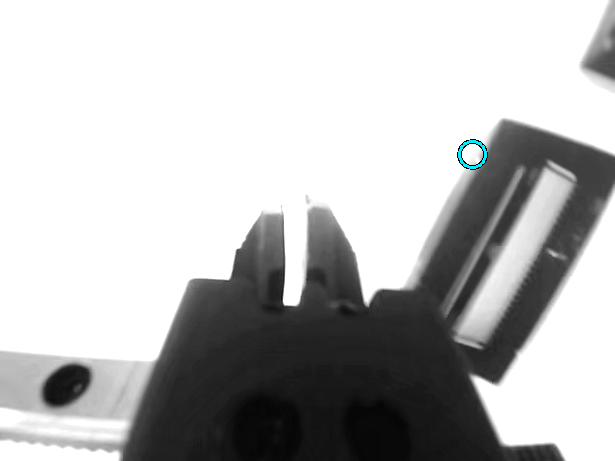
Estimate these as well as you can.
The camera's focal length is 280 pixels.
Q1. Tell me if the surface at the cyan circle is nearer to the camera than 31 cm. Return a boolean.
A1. True

